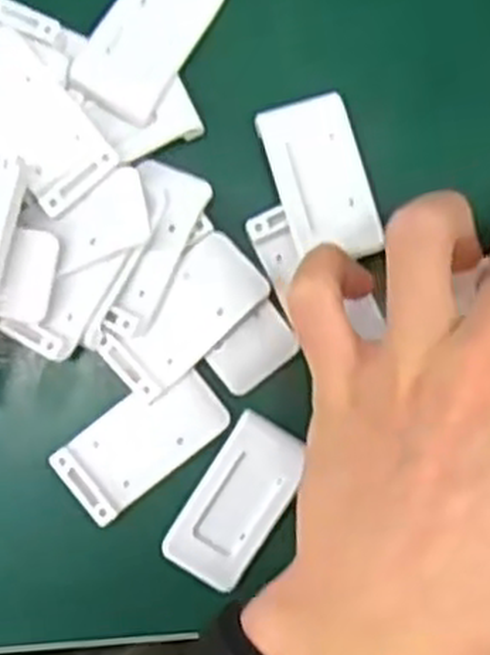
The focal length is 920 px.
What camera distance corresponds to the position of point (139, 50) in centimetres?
30.0

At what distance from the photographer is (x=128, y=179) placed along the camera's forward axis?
0.29 m

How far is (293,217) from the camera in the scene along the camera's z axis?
29.8cm

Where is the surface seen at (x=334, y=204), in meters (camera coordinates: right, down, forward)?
(0.029, -0.039, 0.300)

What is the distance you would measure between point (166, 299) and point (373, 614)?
122 millimetres

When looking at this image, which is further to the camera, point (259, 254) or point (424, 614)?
point (259, 254)

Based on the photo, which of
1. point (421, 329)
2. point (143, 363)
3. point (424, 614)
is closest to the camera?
point (424, 614)

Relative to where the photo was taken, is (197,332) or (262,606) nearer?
(262,606)

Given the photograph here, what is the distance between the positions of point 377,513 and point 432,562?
1.9 cm

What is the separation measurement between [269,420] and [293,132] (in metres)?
0.09

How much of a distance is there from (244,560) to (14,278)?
0.12 m

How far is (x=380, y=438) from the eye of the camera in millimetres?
246

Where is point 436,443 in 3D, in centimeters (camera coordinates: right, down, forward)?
(4.9, 2.9, 23.6)

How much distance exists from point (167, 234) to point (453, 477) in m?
0.12

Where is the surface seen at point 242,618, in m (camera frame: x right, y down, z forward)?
(0.000, 0.074, 0.230)

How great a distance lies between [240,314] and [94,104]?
0.08 m

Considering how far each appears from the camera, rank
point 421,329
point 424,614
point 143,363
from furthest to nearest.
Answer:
point 143,363 → point 421,329 → point 424,614

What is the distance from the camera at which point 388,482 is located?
0.24 m

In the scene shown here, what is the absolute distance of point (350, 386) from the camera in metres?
0.26

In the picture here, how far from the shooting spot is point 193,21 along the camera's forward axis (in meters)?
0.31

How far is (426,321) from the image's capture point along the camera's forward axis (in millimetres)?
250

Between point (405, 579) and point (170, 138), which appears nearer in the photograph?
point (405, 579)

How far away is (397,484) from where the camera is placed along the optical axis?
0.24 metres
